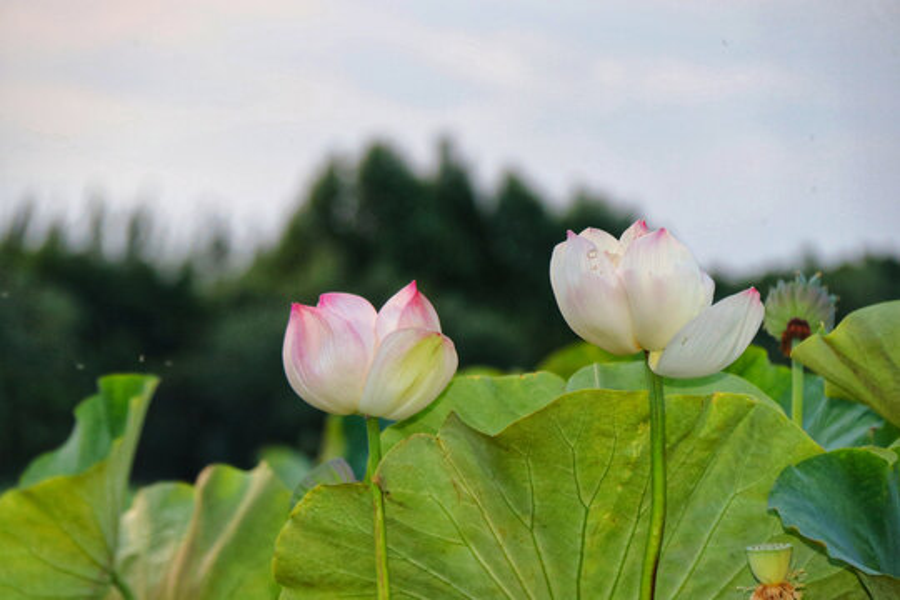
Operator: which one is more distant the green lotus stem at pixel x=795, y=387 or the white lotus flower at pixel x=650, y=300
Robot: the green lotus stem
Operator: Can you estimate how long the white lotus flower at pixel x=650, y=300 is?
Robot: about 0.17 metres
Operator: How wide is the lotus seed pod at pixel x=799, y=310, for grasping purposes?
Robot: about 0.08 metres
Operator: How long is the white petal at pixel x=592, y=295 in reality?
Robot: about 0.10 metres
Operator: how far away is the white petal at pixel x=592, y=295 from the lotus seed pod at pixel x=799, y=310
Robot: about 0.41 metres
